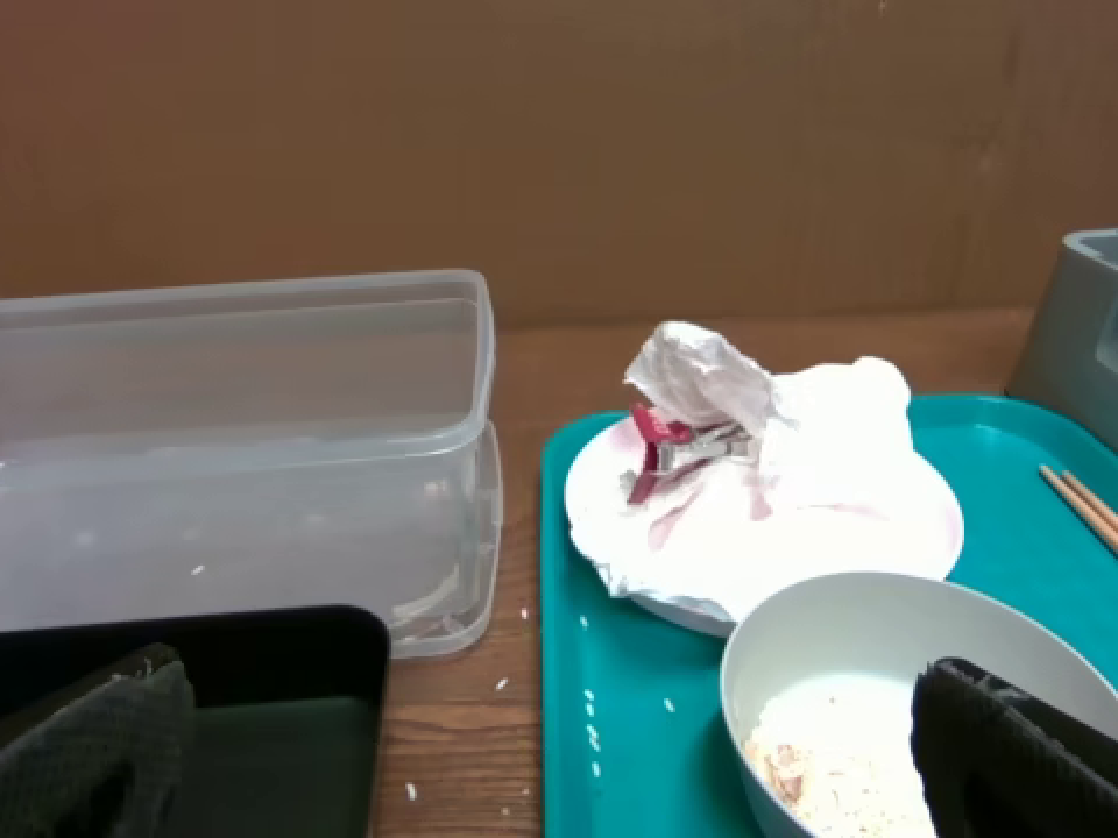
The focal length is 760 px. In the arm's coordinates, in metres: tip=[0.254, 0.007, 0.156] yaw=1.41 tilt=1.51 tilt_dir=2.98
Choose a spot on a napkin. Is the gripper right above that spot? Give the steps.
Napkin: at (744, 382)
Going straight down, the gripper lands: below the image
Gap right in the image ≈ 0.084 m
Gap up in the image ≈ 0.248 m
Image right, in the arm's axes = (cos(yaw), sin(yaw)) = (cos(1.41), sin(1.41)) = (0.160, 0.987)
Image up, in the arm's axes = (-sin(yaw), cos(yaw)) = (-0.987, 0.160)
Move = gap right × image right + gap up × image up = 0.084 × (0.160, 0.987) + 0.248 × (-0.987, 0.160) = (-0.231, 0.123) m
Goal = tip + move = (0.254, 0.007) + (-0.231, 0.123) = (0.023, 0.130) m
Distance to move = √((-0.231)² + 0.123²) = 0.262 m
Lined up (within 0.02 m)? 0.262 ≥ 0.02, so no
